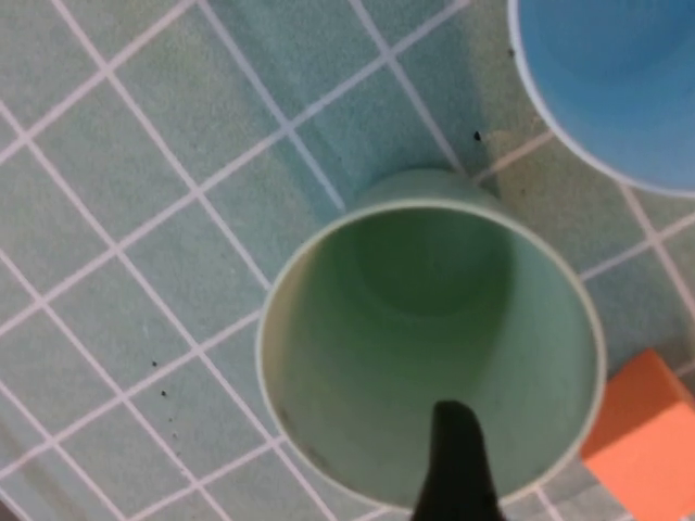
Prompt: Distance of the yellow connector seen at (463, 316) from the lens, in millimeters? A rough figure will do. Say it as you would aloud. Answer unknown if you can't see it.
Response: unknown

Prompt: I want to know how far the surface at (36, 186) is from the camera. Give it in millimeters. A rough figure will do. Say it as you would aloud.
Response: Two hundred sixteen millimetres.

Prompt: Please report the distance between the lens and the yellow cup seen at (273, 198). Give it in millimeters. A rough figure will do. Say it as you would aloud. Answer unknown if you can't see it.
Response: unknown

